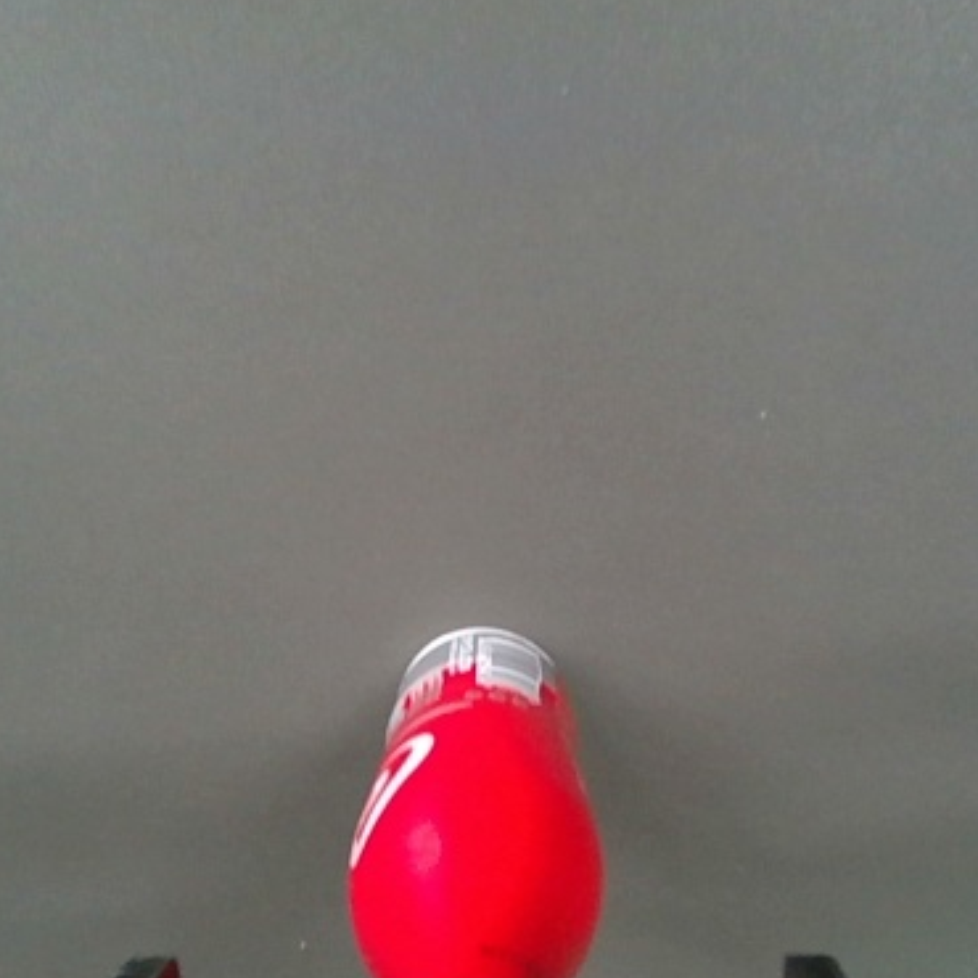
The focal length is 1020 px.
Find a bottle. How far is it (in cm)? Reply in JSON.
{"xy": [471, 971], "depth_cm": 15.8}
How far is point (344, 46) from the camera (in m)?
0.26
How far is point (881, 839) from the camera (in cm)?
32.7
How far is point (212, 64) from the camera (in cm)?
25.9
